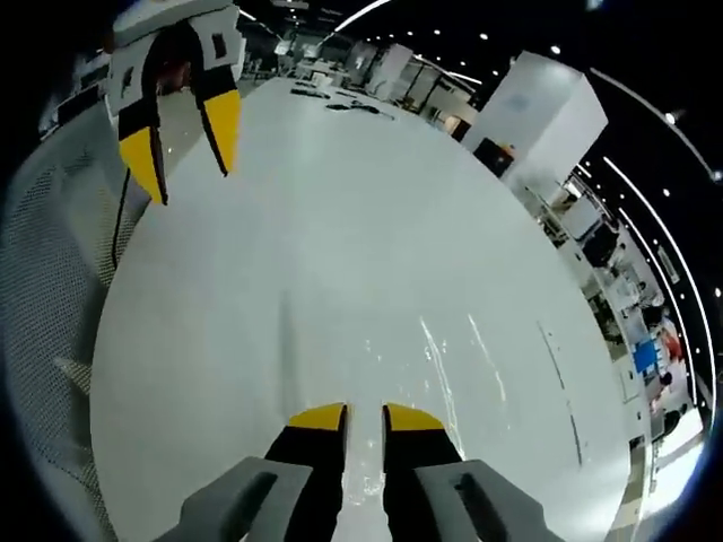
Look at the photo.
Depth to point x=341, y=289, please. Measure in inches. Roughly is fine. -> approximately 9 in
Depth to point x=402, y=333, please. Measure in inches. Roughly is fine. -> approximately 9 in
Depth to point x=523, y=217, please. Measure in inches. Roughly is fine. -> approximately 30 in
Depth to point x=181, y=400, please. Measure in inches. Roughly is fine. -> approximately 4 in
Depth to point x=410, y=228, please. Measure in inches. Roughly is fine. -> approximately 13 in
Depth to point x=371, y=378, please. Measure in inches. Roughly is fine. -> approximately 7 in
